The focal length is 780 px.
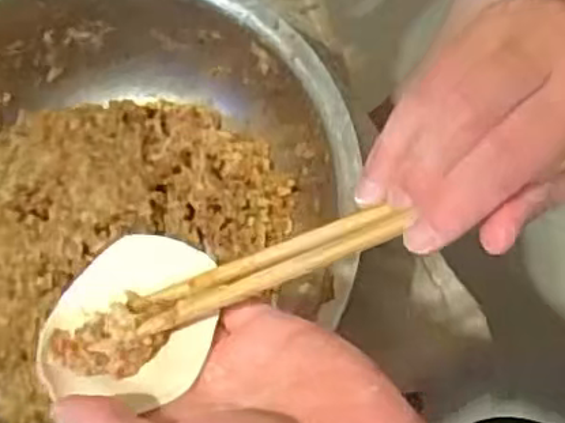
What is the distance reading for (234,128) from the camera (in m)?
0.598

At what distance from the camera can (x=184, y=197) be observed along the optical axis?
1.787ft

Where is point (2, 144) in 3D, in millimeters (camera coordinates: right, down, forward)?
(-190, -46, 572)

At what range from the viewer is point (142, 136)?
1.825 ft

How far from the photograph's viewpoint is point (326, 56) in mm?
610

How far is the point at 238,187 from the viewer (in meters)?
0.561

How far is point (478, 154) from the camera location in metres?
0.249

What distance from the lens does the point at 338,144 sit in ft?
1.601

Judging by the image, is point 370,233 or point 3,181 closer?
point 370,233

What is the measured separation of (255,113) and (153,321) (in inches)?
12.09

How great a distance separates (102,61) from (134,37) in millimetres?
33

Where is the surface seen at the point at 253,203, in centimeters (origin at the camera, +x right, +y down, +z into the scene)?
(-1.8, -0.6, 56.0)

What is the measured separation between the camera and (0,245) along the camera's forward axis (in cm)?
53.8

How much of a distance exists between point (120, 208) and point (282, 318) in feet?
0.879

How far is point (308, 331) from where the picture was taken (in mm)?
285

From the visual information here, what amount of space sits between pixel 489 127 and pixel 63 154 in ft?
1.226

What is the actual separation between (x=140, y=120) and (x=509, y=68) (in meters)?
0.375

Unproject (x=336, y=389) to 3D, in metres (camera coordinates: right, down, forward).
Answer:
(0.019, 0.060, 0.261)

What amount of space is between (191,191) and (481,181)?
31.9cm
